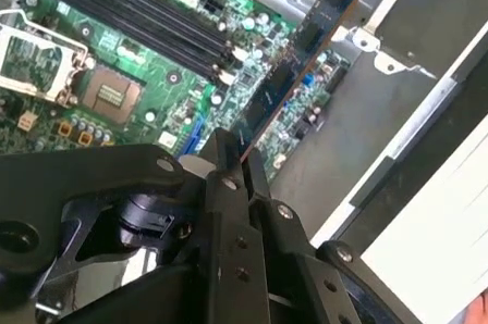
Could you tell me whether the processor chip located at (112, 95) would fit into a gap 56 millimeters wide? (yes/no)
Yes.
What's the distance to the processor chip located at (112, 95) from the camera position (millimetres)? No need to be exact. Tell me briefly.
Estimated at 354 millimeters.
